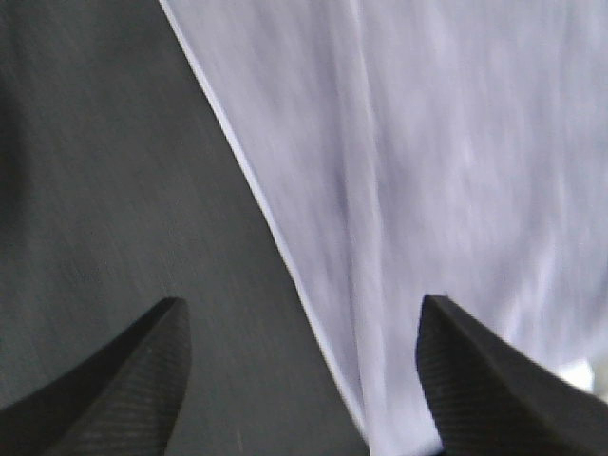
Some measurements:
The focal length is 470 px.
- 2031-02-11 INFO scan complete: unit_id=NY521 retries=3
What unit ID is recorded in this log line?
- NY521
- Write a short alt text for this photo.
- A blurry close view of a pale cloth on a dark surface, seen from a gripper.
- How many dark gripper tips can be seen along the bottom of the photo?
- There are two gripper tips.
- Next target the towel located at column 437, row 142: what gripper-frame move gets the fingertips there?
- right: 89 mm / up: 5 mm / forward: 192 mm
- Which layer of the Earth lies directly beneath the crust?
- the mantle
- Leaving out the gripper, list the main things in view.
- pale lavender-grey cloth, dark surface
